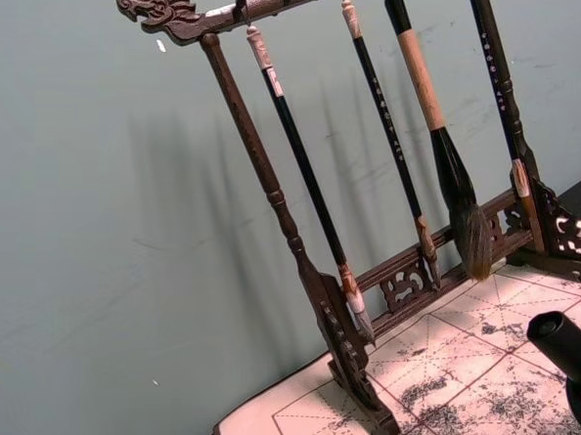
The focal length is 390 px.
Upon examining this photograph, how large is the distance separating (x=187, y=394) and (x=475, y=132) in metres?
0.449

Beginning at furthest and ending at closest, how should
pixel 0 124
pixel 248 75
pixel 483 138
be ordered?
pixel 483 138
pixel 248 75
pixel 0 124

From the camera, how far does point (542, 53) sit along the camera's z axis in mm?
509

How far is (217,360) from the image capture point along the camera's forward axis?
38.5cm

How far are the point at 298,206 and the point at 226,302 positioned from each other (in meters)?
0.121

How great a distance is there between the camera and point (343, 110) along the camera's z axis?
1.355ft

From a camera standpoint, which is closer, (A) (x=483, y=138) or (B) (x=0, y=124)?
(B) (x=0, y=124)

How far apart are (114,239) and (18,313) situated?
0.311 feet

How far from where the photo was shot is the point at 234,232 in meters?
0.380

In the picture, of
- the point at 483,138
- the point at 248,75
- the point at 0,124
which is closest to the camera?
the point at 0,124

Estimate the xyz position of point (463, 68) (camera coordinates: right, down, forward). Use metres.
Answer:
(0.210, -0.181, 0.465)

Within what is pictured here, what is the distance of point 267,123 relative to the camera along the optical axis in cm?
38.3

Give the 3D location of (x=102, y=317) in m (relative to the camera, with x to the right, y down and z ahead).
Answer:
(-0.167, 0.088, 0.339)

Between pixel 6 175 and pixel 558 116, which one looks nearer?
pixel 6 175

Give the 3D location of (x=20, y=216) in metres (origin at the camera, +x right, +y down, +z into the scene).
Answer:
(-0.222, -0.001, 0.312)

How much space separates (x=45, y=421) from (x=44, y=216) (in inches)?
6.92

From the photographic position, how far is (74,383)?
33.4 cm

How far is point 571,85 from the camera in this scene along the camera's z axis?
539 mm

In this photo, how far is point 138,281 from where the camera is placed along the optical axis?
349 millimetres

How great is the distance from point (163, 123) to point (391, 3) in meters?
0.218

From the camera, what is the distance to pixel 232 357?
392 millimetres

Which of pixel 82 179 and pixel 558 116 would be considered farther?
pixel 558 116

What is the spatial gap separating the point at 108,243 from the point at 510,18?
1.782 feet
